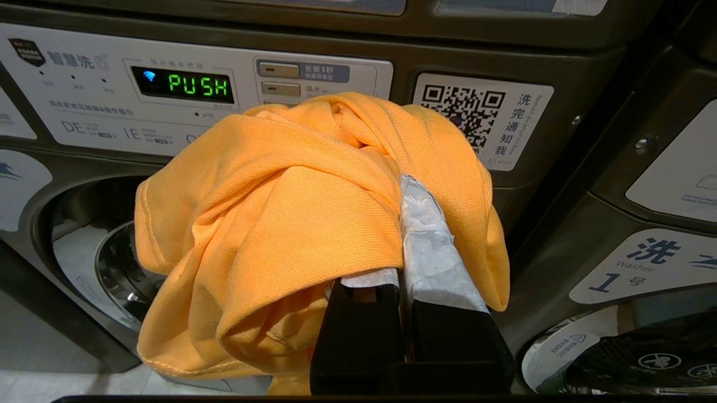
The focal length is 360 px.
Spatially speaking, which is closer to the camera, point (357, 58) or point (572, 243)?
point (357, 58)

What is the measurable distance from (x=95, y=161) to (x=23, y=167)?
3.28 inches

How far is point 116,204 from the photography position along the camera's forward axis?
392 mm

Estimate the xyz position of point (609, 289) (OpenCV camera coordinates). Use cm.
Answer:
(28.0, 9.8, 40.9)

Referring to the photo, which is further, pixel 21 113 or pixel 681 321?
pixel 681 321

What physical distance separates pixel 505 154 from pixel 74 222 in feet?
1.555

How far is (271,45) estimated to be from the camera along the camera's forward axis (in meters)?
0.236

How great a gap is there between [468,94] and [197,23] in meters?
0.188

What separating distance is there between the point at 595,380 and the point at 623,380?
0.144 feet

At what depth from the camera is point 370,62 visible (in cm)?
24.5

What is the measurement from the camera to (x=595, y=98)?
29.4cm

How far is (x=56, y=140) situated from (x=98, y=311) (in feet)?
1.340

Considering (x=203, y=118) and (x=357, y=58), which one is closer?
(x=357, y=58)

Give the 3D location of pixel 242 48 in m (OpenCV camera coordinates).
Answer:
(-0.077, -0.100, 0.239)

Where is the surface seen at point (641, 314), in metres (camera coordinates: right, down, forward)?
(0.342, 0.137, 0.443)

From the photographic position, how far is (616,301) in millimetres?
426

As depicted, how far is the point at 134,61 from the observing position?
0.816 ft

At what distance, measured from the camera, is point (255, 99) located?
26.8 cm

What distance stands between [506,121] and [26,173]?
44.4 centimetres

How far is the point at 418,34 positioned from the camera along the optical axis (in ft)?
0.756

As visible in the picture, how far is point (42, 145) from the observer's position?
0.321 meters

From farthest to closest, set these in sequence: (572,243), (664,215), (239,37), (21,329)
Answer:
(21,329) > (572,243) > (664,215) > (239,37)

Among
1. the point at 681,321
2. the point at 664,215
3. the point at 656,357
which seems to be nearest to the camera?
the point at 664,215
